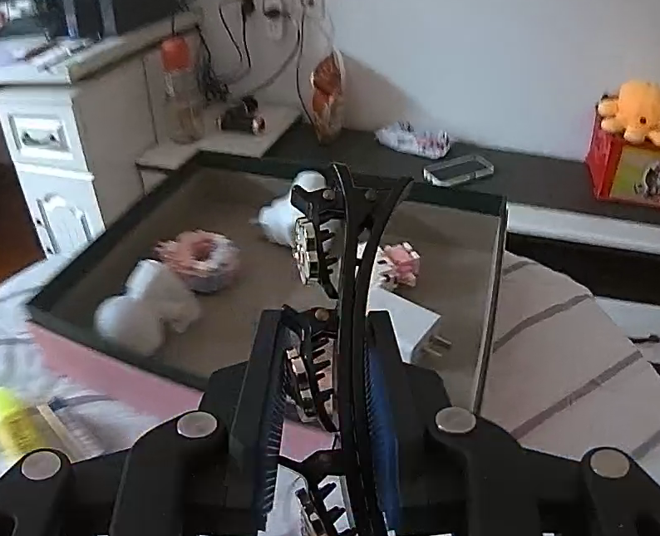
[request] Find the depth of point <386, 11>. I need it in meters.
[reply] 1.140
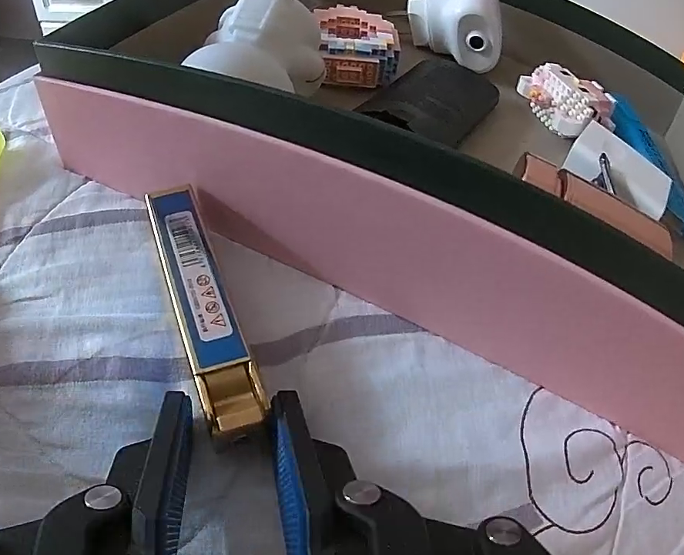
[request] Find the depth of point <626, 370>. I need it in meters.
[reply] 0.114
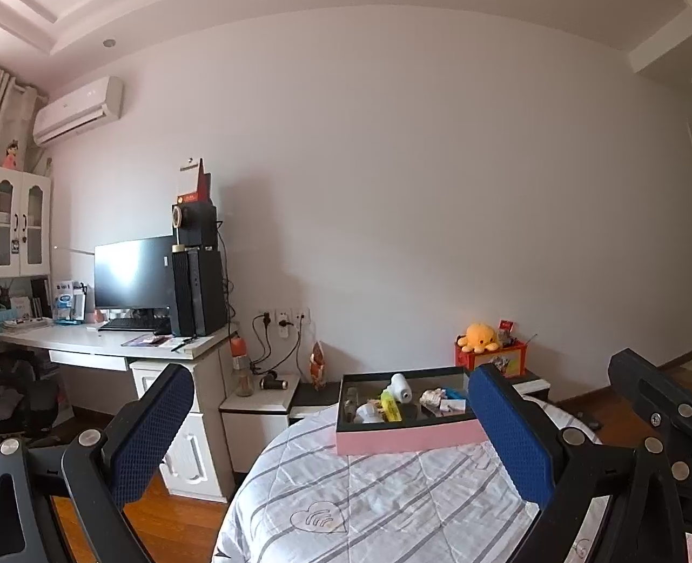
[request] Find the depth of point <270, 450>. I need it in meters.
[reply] 0.495
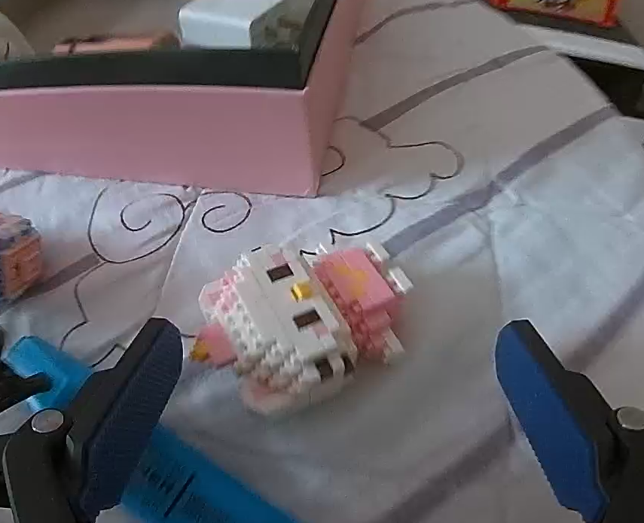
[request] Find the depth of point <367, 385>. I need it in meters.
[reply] 0.122
